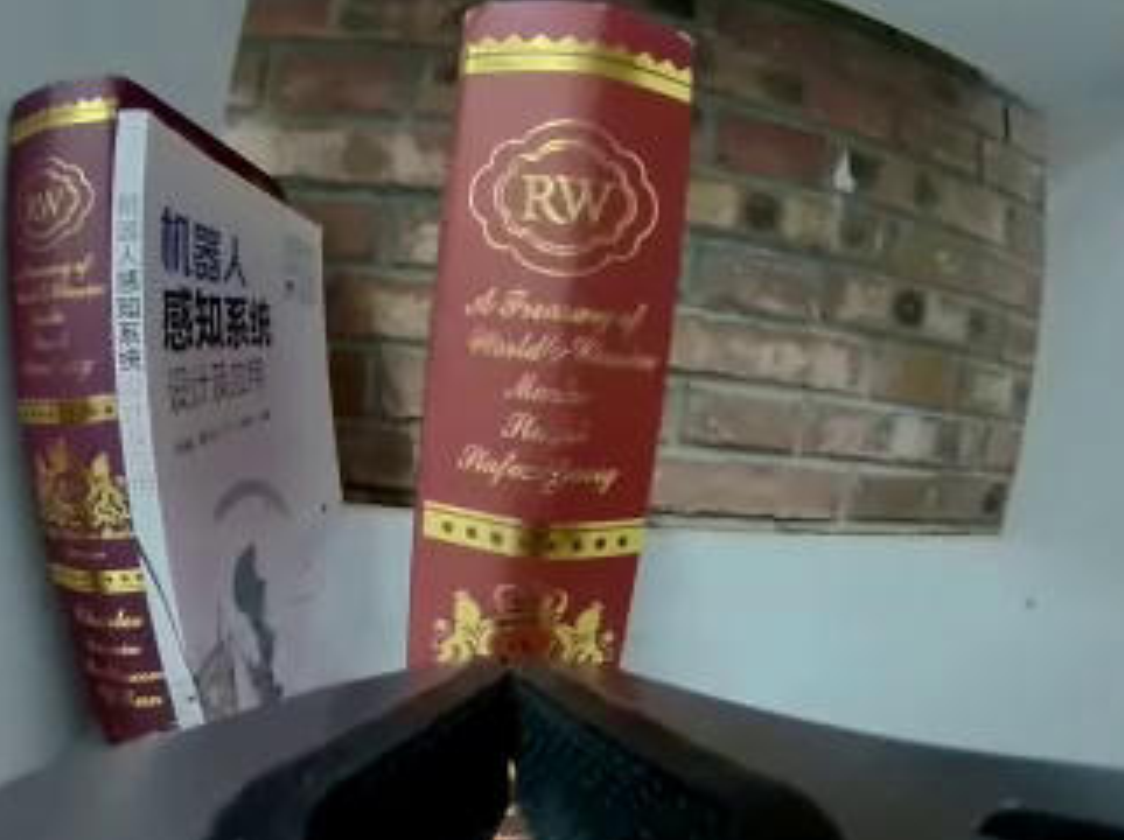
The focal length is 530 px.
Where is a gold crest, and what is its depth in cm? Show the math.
Position in the image: (533, 624)
Opposite edges: (435, 620), (603, 629)
Apparent span = sqrt((603 - 435)^2 + (629 - 620)^2) = 168 px
True span: about 4.0 cm
Depth = focal length * true span / apparent span = 530 * 4.0 / 168 = 12.6 cm
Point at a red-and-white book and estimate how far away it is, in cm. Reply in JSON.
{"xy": [162, 421], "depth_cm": 14.6}
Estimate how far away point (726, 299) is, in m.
0.411
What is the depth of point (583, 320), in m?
0.096
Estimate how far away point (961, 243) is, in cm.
41.6
